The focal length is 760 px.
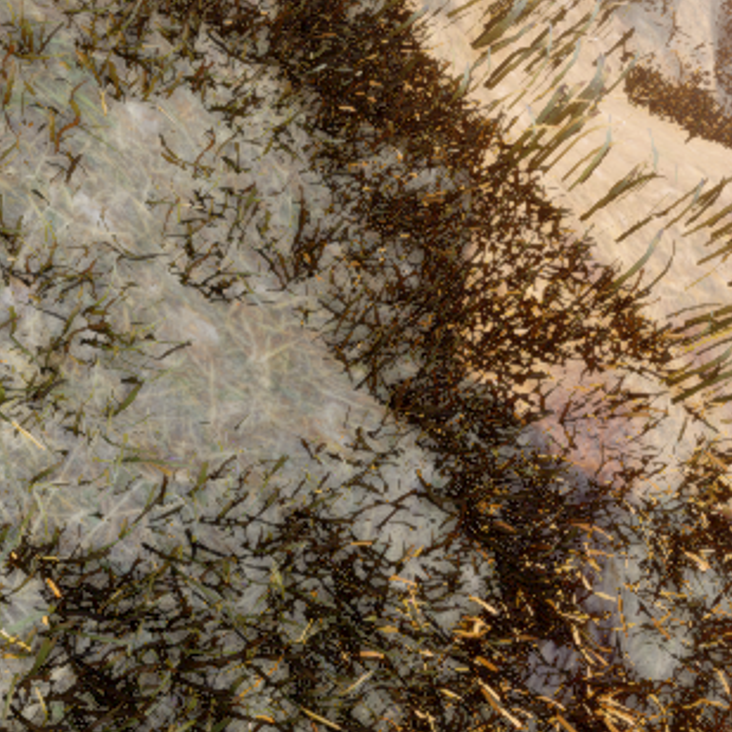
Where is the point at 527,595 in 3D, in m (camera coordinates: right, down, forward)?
(1.20, 1.74, 5.78)

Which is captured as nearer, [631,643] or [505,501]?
[505,501]

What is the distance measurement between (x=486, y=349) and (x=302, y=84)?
108 inches

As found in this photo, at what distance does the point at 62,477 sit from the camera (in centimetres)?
415

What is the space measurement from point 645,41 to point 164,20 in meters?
11.8

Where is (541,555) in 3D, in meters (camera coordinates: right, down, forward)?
(1.37, 1.49, 6.04)

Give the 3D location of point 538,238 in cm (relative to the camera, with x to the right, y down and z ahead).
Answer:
(177, -133, 798)

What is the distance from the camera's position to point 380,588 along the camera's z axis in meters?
5.03

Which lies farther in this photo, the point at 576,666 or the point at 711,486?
the point at 711,486

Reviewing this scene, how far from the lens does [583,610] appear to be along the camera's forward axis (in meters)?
6.41

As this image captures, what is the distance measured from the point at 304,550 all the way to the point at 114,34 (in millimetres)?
3759

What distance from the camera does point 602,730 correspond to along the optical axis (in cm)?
629

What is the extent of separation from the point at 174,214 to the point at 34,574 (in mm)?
2851

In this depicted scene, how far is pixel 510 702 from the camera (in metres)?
6.11

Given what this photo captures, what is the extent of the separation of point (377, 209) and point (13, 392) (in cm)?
406

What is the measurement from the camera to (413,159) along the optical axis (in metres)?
7.50

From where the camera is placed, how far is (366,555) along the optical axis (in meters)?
5.26

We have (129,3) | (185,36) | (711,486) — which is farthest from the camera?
(711,486)

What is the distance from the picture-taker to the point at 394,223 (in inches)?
274

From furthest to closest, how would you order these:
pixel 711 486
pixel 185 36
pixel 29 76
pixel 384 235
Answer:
pixel 711 486 > pixel 384 235 > pixel 185 36 > pixel 29 76

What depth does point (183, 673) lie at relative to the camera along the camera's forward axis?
422cm

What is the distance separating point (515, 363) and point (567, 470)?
1.04m
